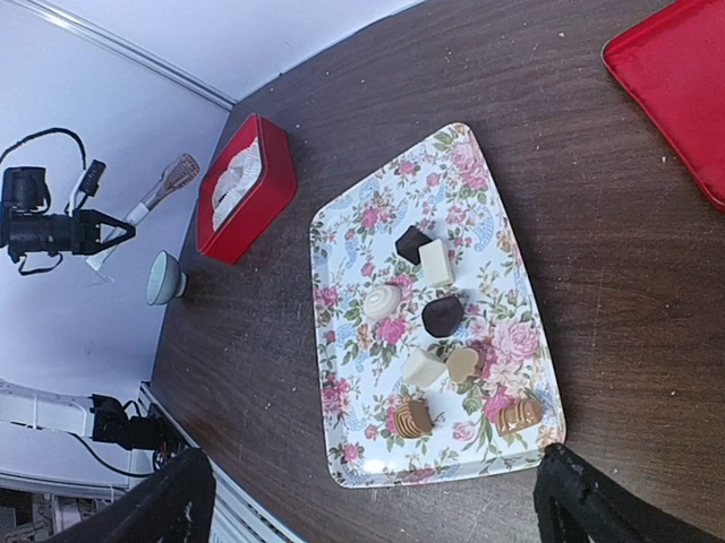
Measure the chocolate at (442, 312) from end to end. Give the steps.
Physical size: about 2.9 cm
Endpoints: (439, 299), (448, 336)
Size in pixels = sqrt((448 - 439)^2 + (336 - 299)^2) = 38 px
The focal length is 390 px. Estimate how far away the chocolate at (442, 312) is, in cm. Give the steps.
Distance = focal length * physical size / size in pixels = 390 * 2.9 / 38 = 29.8 cm
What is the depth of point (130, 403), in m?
0.738
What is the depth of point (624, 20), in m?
0.249
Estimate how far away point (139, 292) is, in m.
0.763
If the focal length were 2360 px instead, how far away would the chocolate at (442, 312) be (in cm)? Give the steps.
Distance = focal length * physical size / size in pixels = 2360 * 2.9 / 38 = 180.1 cm
